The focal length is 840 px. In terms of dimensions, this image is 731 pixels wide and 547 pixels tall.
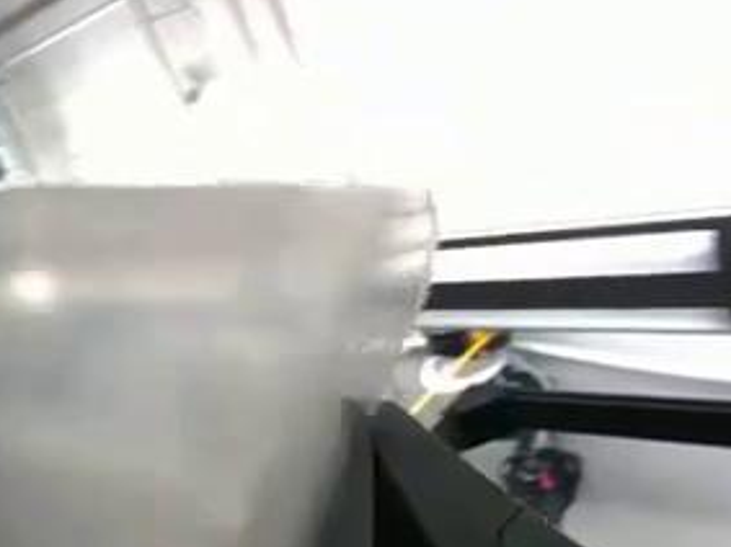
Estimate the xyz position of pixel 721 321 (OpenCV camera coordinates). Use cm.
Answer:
(58.4, 8.0, 144.0)

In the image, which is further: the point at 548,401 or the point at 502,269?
the point at 502,269

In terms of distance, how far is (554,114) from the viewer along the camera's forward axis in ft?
7.396

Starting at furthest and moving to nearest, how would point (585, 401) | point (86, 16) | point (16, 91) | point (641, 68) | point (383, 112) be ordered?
1. point (16, 91)
2. point (86, 16)
3. point (383, 112)
4. point (641, 68)
5. point (585, 401)

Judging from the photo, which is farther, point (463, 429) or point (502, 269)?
point (502, 269)

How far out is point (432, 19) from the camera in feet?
7.724

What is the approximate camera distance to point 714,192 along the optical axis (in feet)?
6.895

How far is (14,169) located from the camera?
3702 millimetres

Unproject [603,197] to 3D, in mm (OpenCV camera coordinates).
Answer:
(617, -199, 2272)

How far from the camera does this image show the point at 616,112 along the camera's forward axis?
2.159 metres

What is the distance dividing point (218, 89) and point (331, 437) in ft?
9.760

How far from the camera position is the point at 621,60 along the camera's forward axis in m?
2.100

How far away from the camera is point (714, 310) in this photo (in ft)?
4.733

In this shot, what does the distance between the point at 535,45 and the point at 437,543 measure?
7.425 ft

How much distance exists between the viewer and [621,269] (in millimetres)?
1521

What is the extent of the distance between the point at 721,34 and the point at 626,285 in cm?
77.2

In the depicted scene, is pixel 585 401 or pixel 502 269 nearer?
pixel 585 401

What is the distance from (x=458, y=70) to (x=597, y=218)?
929 mm

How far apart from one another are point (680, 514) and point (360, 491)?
2.628 meters

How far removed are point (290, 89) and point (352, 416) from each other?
8.976 ft

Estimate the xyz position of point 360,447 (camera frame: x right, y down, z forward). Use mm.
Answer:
(-1, 18, 88)

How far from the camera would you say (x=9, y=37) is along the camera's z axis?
3580mm

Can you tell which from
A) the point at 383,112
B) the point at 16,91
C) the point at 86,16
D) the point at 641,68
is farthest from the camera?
the point at 16,91
